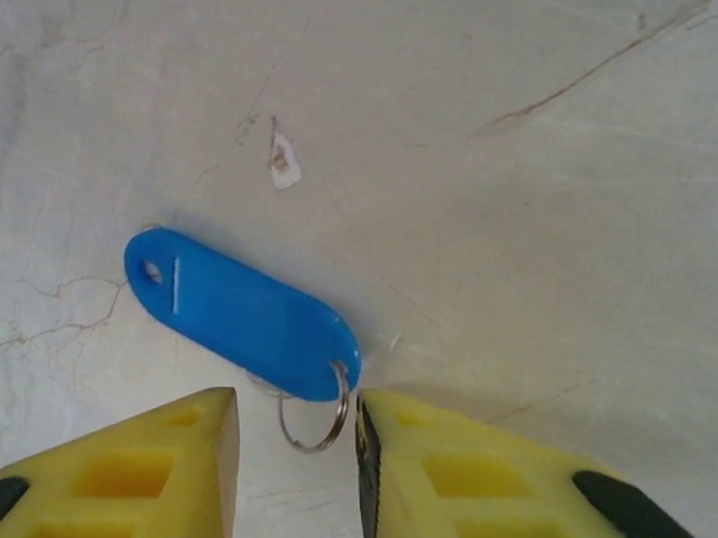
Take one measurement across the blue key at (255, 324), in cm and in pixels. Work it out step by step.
Actual span ~ 4.7 cm
Endpoints: (151, 228), (347, 409)
Apparent span = sqrt((347 - 151)**2 + (409 - 228)**2) = 267 px
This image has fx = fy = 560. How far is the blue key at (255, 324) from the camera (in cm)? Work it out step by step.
Depth = focal length * actual span / apparent span = 560 * 4.7 / 267 = 9.9 cm
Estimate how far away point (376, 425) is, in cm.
7.5
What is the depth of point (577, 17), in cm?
6.6
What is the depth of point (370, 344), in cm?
9.5
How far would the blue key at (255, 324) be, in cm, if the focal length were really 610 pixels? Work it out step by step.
Depth = focal length * actual span / apparent span = 610 * 4.7 / 267 = 10.7 cm
